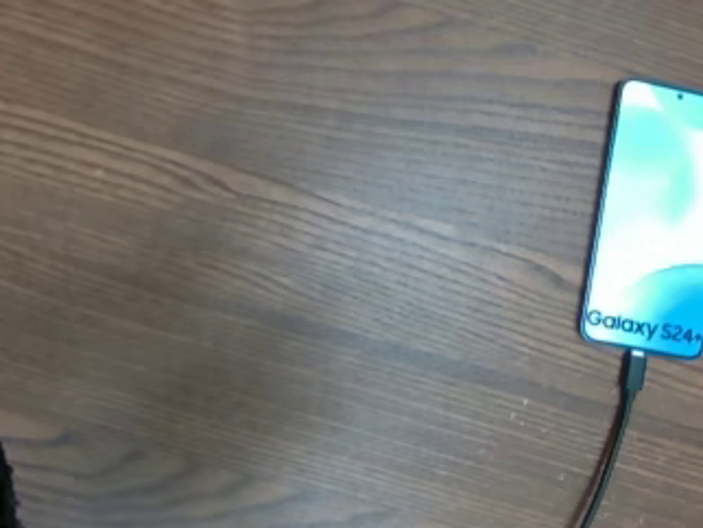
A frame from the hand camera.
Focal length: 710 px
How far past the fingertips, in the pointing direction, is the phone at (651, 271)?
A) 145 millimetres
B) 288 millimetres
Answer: B
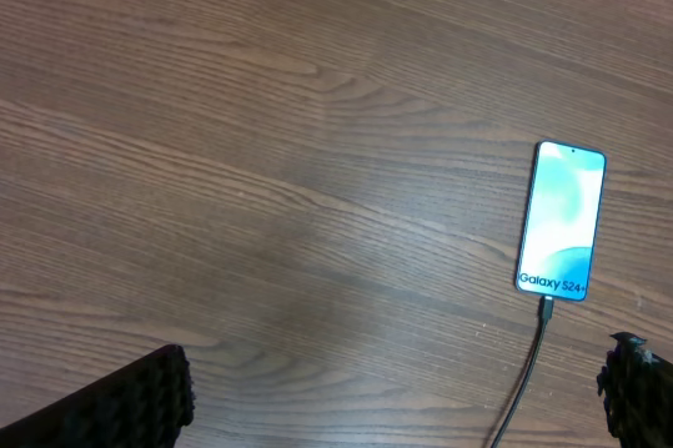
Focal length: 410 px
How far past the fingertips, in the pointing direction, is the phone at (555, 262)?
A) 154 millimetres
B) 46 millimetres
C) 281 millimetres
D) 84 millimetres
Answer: C
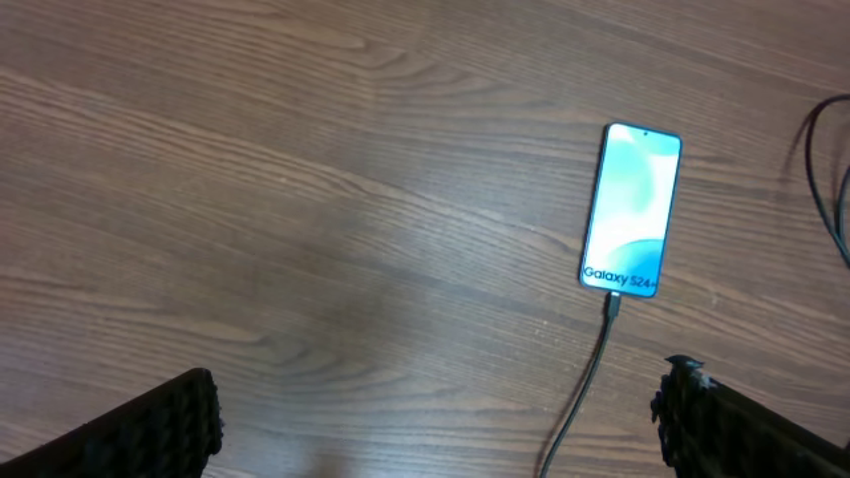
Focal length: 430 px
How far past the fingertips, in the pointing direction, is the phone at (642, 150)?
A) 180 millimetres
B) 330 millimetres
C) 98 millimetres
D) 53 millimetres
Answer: B
